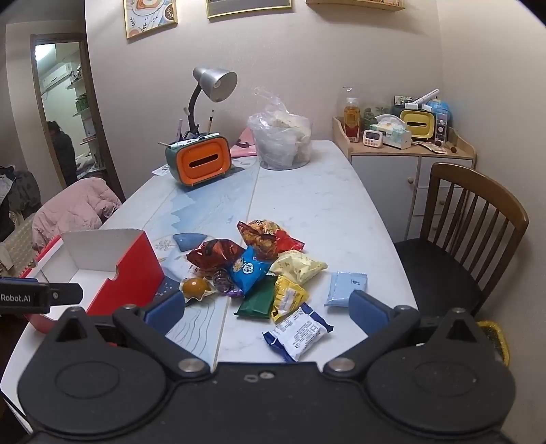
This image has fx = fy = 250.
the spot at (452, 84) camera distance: 80.4cm
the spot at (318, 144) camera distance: 102.8cm
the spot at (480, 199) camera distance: 67.4cm
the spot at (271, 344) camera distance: 31.3cm
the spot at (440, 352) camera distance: 5.3cm
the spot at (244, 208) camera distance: 64.4cm
